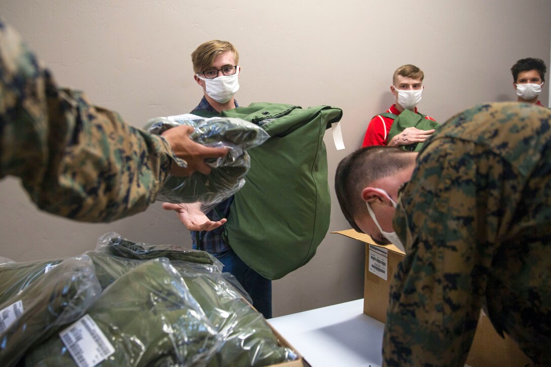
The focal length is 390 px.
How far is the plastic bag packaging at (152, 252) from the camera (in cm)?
94.5
